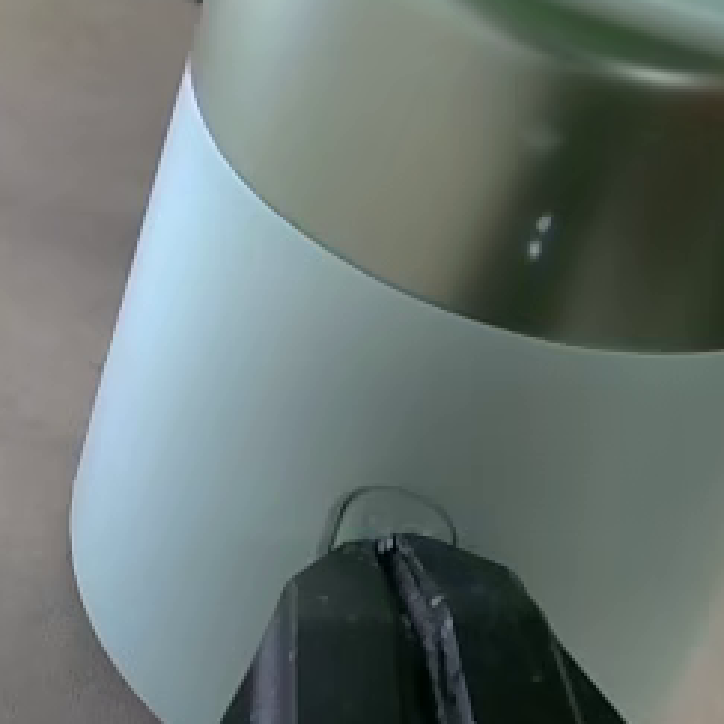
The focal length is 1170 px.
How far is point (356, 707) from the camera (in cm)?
7.2
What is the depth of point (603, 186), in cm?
8.5
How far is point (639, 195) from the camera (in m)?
0.09
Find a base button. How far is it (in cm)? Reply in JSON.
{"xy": [388, 513], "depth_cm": 10.2}
